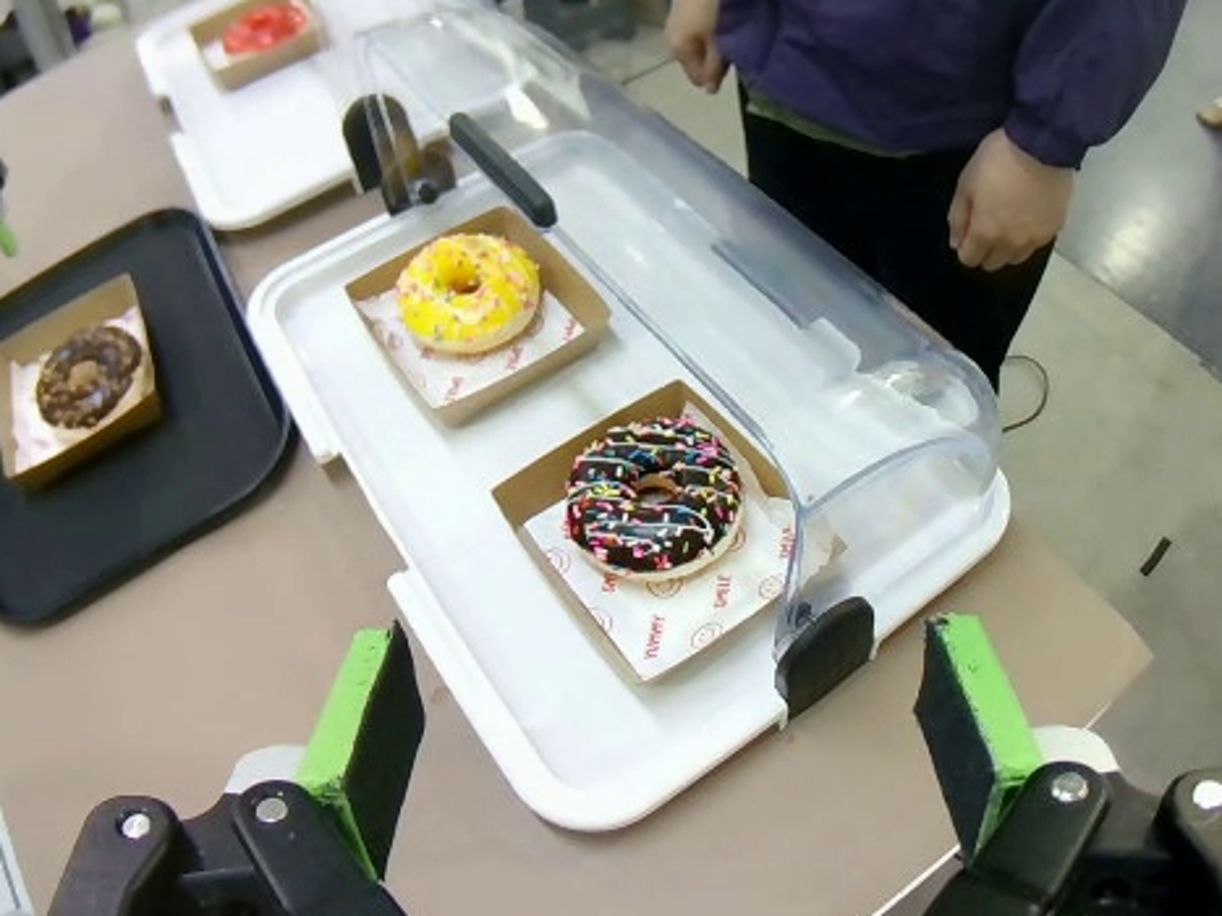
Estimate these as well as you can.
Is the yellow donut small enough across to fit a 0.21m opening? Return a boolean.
true
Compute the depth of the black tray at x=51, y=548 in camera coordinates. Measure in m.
0.500m
